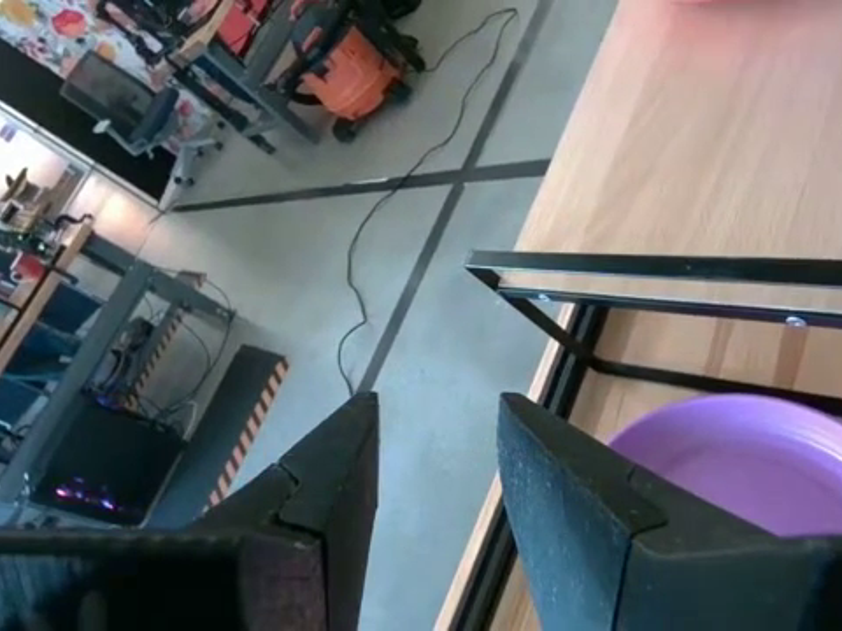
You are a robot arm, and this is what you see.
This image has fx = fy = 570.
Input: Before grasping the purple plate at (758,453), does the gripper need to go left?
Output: No
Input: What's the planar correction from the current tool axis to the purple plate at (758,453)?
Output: It's 0.214m right and 0.140m down in the gripper's frame.
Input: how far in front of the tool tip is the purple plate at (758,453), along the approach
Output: Looks like 0.202m.
